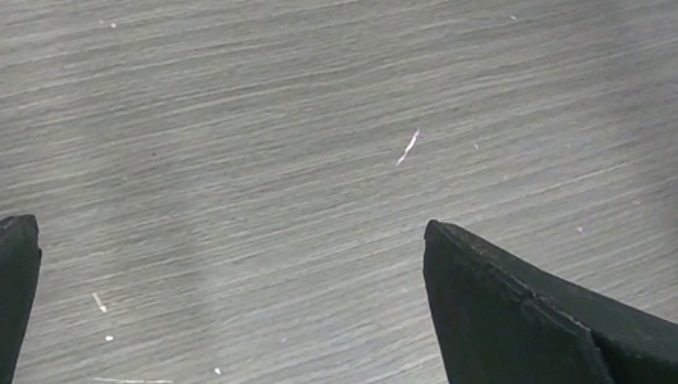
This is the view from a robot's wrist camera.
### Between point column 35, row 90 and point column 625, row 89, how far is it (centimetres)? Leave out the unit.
35.1

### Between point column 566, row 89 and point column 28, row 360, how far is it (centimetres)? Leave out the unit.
34.0

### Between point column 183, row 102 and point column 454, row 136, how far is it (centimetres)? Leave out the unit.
15.6

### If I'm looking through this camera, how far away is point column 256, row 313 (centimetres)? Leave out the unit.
33.5

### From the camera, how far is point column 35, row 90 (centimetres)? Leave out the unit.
31.4

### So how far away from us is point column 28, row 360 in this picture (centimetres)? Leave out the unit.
29.5

